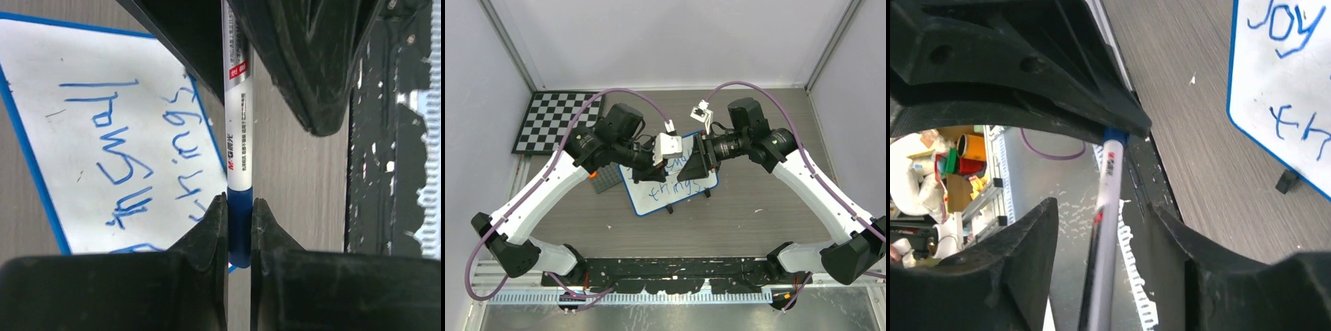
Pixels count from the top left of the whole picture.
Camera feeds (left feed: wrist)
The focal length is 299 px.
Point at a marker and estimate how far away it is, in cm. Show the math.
Pixel: (239, 138)
Opposite edges: (226, 134), (253, 133)
Apparent size = √((253 - 226)² + (134 - 133)²) = 27 px
Real size ≈ 1.0 cm
Depth = focal length · real size / apparent size = 299 · 1.0 / 27 = 11.1 cm
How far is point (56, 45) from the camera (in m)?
0.265
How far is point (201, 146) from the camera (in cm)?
37.1
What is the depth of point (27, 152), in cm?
22.7
